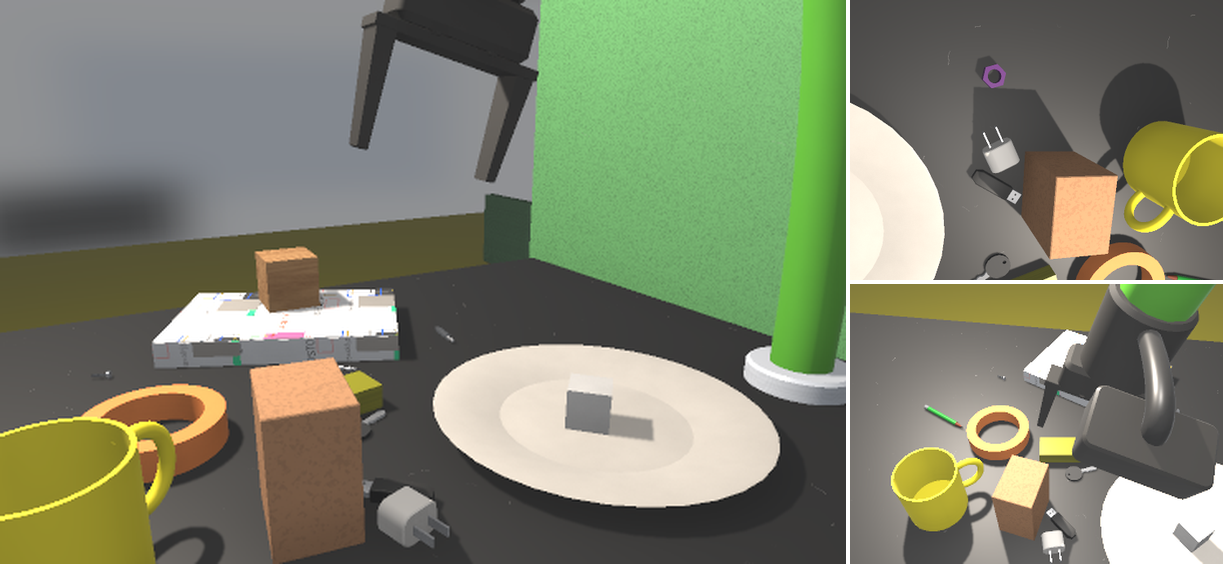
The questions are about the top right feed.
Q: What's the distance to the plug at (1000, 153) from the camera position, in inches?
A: 12.7 in
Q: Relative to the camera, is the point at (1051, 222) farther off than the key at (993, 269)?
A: no
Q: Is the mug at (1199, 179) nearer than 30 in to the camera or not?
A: yes
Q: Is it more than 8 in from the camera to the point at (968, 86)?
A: yes
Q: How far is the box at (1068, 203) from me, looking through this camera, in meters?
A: 0.274 m
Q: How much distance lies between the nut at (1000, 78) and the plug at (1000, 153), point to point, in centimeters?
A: 6.9 cm
